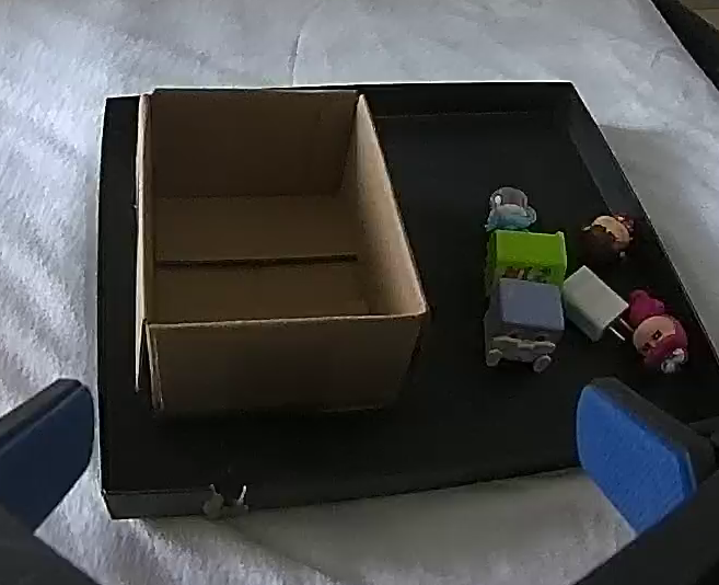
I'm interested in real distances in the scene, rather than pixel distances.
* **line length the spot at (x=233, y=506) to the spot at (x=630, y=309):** 313 millimeters.
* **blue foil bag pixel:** No blue foil bag visible.
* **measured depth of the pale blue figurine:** 612 millimeters.
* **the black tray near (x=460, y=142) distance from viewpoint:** 684 millimeters.
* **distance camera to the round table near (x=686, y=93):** Not in view.
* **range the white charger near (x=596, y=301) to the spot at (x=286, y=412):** 236 millimeters.
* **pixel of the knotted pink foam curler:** Knotted pink foam curler not visible.
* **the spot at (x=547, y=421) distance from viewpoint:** 520 millimeters.
